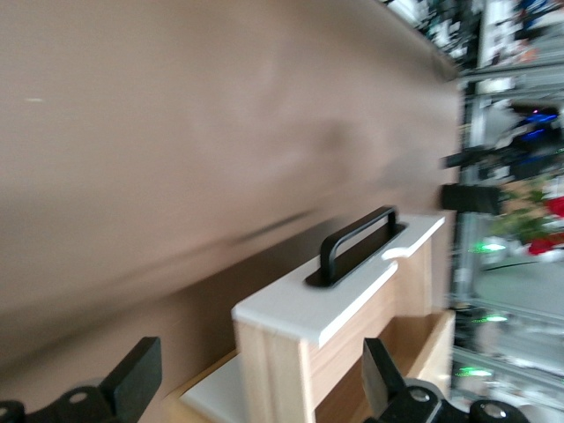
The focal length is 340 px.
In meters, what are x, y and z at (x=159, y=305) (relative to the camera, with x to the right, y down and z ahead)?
(-0.125, 0.089, 0.337)

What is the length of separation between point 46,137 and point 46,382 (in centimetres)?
18.7

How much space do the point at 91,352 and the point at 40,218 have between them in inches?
4.77

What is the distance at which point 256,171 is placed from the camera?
1.418ft

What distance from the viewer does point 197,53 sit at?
343 mm

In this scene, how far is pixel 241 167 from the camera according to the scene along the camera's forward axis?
16.23 inches

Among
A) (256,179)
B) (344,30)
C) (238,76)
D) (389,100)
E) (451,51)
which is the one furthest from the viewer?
(451,51)

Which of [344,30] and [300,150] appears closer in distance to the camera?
[300,150]

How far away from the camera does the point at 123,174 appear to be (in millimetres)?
295

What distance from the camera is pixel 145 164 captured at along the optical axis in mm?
310

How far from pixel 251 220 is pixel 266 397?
0.685ft

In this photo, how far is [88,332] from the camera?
285 mm

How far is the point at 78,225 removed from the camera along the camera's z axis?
26.9 centimetres

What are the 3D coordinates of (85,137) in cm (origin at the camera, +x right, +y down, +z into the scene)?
(-15.7, -6.2, 26.7)

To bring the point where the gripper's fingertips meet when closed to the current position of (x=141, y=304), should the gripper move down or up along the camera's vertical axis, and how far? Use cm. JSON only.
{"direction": "down", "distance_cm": 2.2}

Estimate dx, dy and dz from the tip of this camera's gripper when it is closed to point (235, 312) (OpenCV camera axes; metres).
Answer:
(-0.030, 0.018, 0.117)

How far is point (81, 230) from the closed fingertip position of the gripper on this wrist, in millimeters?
193

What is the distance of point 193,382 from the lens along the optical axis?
382mm

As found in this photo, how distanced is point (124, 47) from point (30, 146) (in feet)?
0.371

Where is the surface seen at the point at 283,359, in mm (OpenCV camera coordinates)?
(-1, 113, 267)

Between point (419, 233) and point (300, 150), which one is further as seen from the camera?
point (300, 150)

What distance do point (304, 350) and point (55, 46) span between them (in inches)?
11.34

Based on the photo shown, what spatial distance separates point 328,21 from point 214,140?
1.005 feet

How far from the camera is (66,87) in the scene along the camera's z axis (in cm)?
25.3

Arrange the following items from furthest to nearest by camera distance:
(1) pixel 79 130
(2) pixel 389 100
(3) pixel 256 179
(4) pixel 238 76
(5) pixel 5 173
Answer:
(2) pixel 389 100, (3) pixel 256 179, (4) pixel 238 76, (1) pixel 79 130, (5) pixel 5 173

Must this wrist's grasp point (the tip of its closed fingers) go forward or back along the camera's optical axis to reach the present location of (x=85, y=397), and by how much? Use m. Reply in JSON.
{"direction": "back", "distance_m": 0.061}

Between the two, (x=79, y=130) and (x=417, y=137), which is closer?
(x=79, y=130)
